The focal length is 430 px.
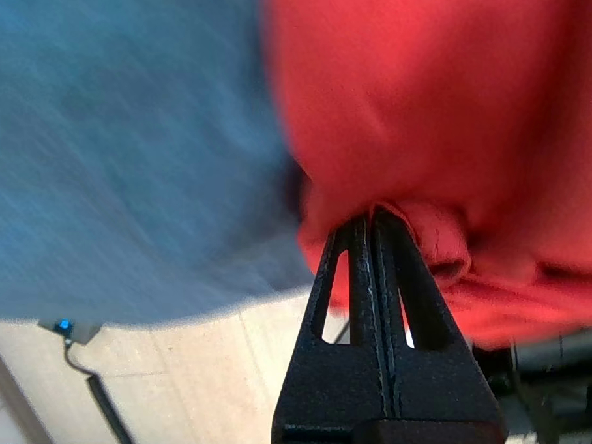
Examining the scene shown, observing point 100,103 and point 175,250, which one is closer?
point 100,103

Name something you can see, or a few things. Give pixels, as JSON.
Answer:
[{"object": "cable", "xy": [94, 388]}, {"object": "red hem", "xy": [433, 244]}]

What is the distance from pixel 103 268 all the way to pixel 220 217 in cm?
4.5

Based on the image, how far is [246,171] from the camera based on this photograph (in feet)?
0.355

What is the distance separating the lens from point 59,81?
0.092m

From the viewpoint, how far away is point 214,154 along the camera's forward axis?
0.333 ft

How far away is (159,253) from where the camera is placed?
0.412 ft

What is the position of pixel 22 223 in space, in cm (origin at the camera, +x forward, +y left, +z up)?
(12.2, 7.4, 0.0)

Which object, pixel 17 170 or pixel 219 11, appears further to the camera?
pixel 17 170

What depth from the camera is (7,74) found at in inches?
3.68

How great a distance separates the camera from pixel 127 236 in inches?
4.76

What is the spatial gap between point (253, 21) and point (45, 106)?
0.163ft

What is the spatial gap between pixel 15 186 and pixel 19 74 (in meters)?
0.032

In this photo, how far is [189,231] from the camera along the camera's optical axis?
0.388 ft

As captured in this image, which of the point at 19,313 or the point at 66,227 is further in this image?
the point at 19,313

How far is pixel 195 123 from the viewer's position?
96 millimetres

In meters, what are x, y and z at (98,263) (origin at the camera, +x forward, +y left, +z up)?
(0.133, 0.059, -0.013)
